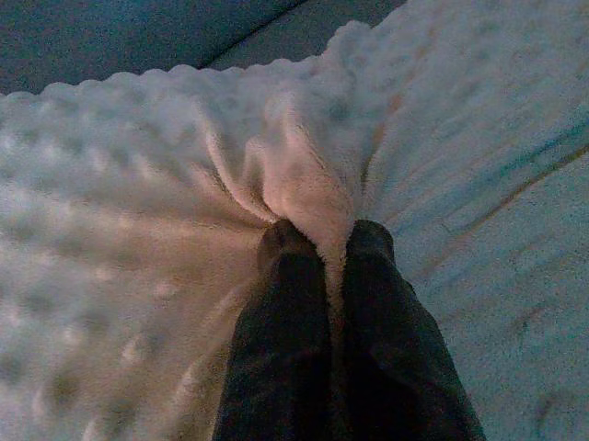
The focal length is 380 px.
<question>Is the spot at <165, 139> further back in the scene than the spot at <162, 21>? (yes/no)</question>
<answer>no</answer>
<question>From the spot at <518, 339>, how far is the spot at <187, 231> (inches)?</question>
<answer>3.5 in</answer>
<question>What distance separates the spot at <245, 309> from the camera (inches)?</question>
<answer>2.7 in</answer>
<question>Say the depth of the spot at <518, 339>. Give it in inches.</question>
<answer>3.3 in</answer>
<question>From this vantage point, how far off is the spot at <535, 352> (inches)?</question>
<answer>3.2 in</answer>
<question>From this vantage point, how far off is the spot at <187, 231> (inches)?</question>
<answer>4.3 in</answer>
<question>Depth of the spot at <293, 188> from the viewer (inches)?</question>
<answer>3.6 in</answer>
